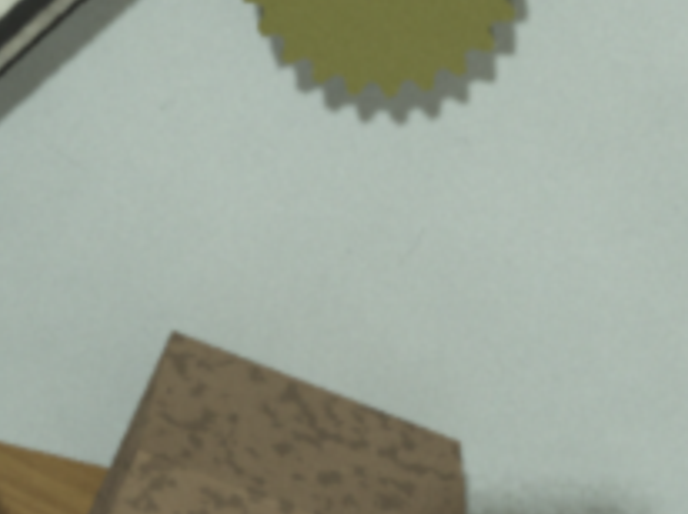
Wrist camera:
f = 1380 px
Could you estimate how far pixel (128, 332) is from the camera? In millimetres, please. 294mm
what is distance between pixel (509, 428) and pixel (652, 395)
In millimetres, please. 32mm
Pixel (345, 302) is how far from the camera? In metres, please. 0.289m
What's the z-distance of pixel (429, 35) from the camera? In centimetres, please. 24.6cm
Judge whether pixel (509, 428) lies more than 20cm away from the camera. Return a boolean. true
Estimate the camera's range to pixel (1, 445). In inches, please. 12.2in
